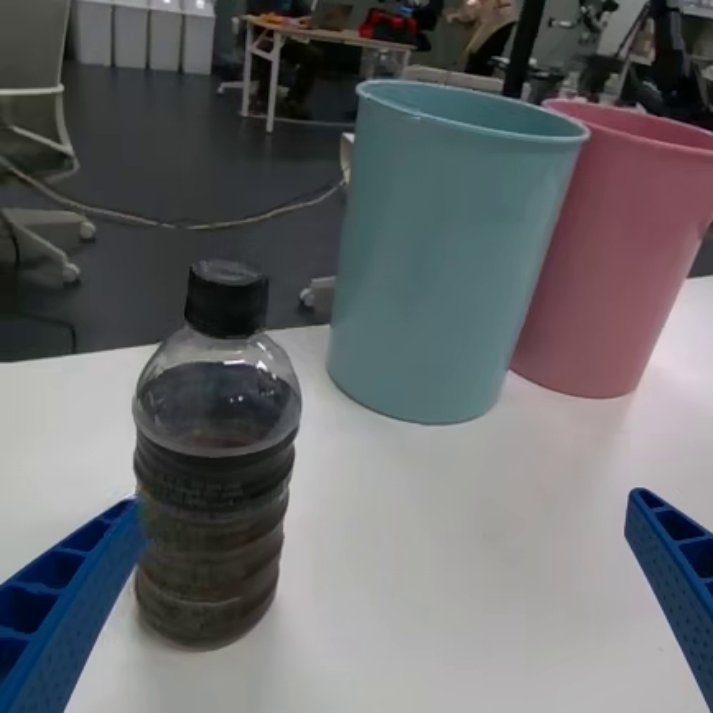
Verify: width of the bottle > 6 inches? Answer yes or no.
no
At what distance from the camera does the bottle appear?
9.7 inches
